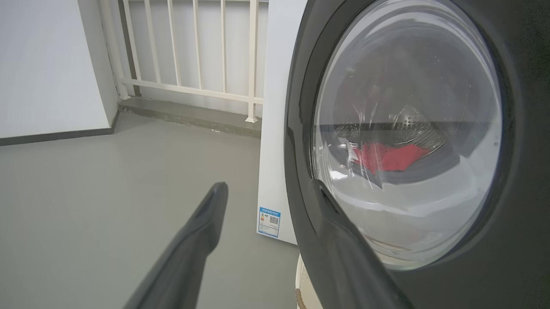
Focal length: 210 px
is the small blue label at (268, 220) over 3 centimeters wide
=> yes
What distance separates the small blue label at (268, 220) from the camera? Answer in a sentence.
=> Looking through the camera, the small blue label at (268, 220) is about 60.6 centimeters away.
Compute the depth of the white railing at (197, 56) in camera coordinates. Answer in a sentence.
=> Measured from the camera, the white railing at (197, 56) is 112.9 centimeters away.
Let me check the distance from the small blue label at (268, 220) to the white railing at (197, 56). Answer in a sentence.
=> Measured point to point, the small blue label at (268, 220) and the white railing at (197, 56) are 96.5 centimeters apart.
